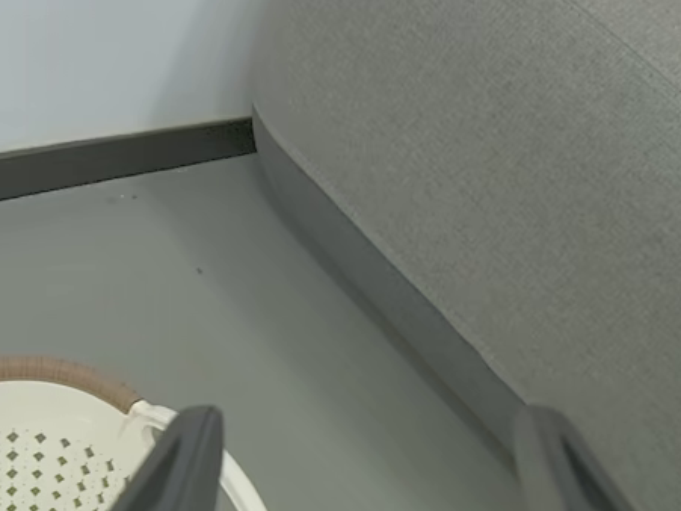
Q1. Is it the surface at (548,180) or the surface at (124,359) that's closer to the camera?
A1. surface at (548,180)

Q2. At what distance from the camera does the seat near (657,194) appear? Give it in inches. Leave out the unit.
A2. 16.4

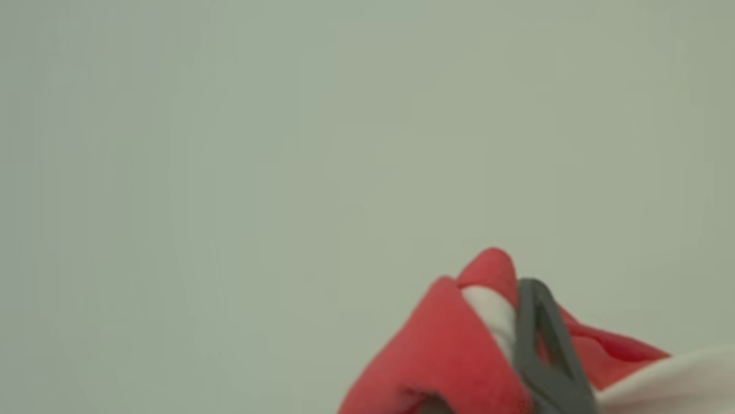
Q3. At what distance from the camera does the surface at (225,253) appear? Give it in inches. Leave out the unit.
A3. 13.5

